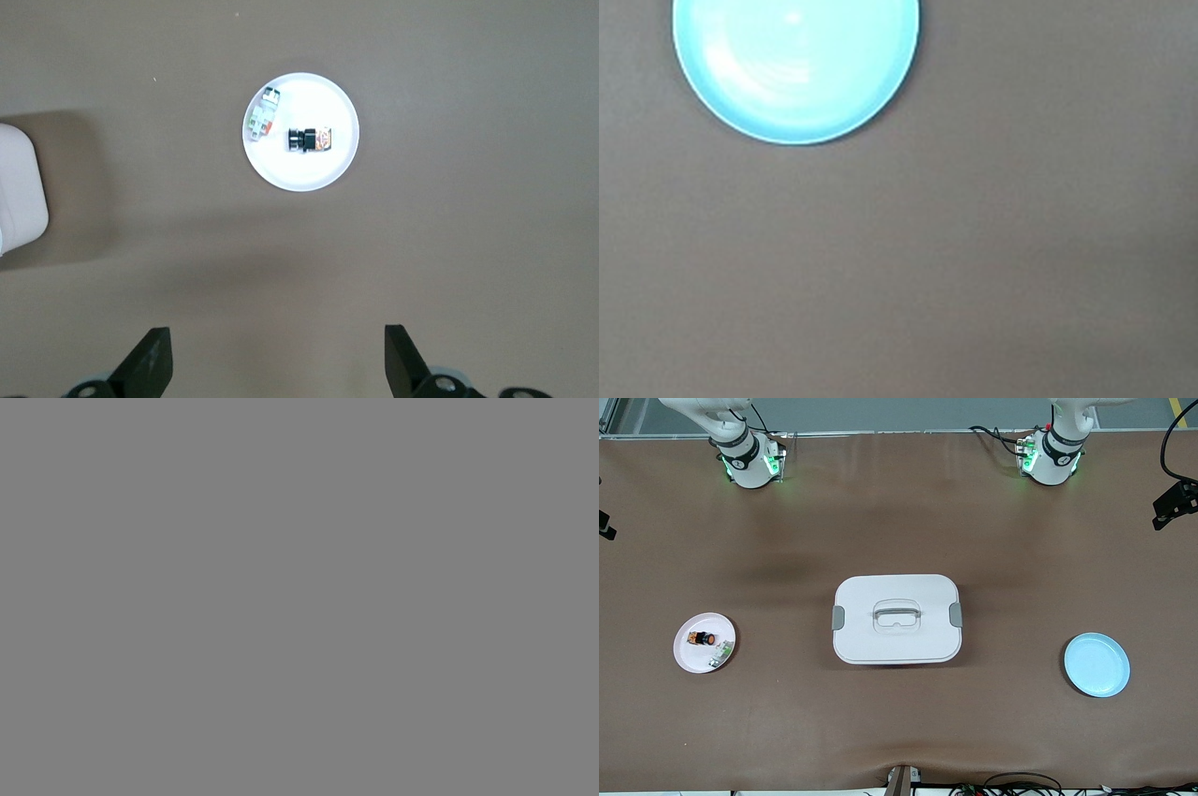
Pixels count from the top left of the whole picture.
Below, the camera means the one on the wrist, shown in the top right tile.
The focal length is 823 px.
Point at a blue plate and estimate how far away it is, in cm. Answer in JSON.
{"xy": [796, 16], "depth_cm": 62.3}
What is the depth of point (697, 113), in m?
0.643
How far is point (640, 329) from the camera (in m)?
0.669
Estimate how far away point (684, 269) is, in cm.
66.1
